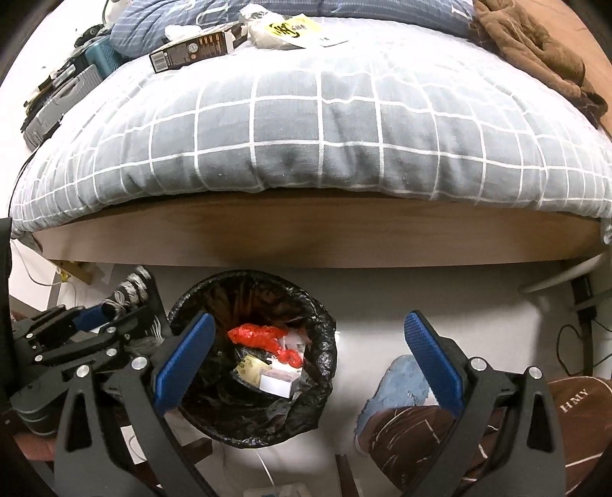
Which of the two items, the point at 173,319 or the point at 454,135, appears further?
the point at 173,319

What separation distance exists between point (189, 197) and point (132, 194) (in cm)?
6.4

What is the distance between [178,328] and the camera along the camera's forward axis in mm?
339

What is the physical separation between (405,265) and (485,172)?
0.220 meters

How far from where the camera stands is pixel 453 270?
0.593 m

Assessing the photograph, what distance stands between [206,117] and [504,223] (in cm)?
35.9

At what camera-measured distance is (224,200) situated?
0.222m

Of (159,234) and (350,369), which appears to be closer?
(159,234)

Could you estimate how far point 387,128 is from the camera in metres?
0.148

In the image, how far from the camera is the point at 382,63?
168 mm

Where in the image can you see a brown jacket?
[536,46]

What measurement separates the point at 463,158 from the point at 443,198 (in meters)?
0.041

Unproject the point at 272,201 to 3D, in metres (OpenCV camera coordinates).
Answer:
(-0.037, -0.046, 0.220)

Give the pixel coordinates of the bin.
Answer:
(321, 367)

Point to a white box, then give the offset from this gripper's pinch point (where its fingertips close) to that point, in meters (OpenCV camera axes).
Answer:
(277, 382), offset (-0.074, 0.244, 0.307)

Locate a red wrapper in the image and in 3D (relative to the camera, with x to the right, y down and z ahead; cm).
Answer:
(264, 337), at (-10.4, 19.3, 48.7)

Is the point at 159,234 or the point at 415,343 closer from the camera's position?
the point at 415,343

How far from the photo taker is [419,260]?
33.3 cm

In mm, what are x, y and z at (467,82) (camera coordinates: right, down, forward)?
(181, -194, 175)

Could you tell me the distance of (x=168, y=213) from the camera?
237 mm

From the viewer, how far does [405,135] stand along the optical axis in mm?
148

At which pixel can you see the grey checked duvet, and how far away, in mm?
[344,126], 151 mm

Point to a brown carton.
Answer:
(195, 47)
